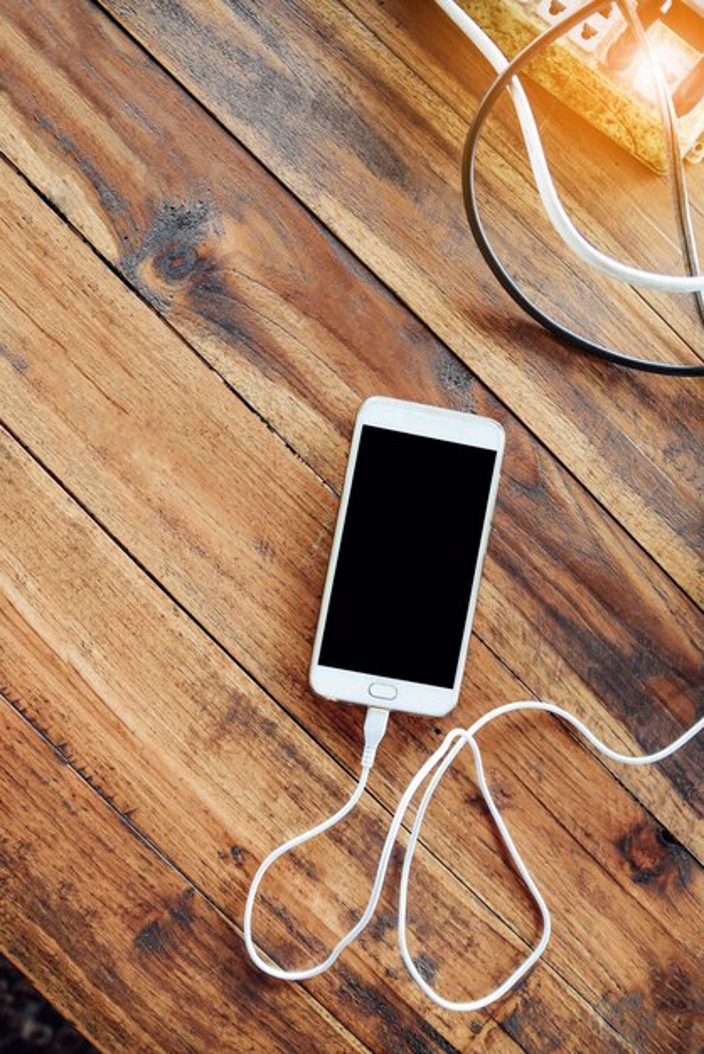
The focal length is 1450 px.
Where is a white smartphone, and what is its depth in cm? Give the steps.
Location: (408, 556)
Edge pixels: (378, 704), (435, 408)
Apparent size = sqrt((435 - 378)^2 + (704 - 408)^2) = 301 px
True size: about 14.8 cm
Depth = focal length * true size / apparent size = 1450 * 14.8 / 301 = 71.3 cm
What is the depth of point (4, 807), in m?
0.706
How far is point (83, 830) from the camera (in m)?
0.708
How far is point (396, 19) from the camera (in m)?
0.739
